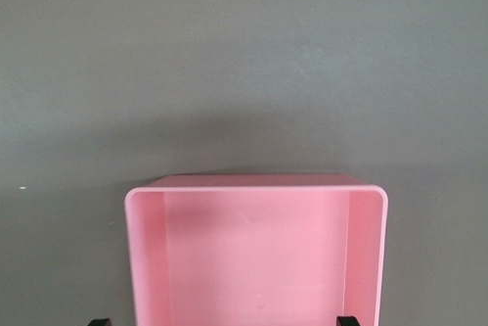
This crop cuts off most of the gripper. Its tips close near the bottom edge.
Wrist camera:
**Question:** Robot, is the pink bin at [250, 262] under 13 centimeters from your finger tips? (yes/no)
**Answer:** No.

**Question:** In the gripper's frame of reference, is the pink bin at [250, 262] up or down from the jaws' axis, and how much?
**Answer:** 7.0 centimeters down.

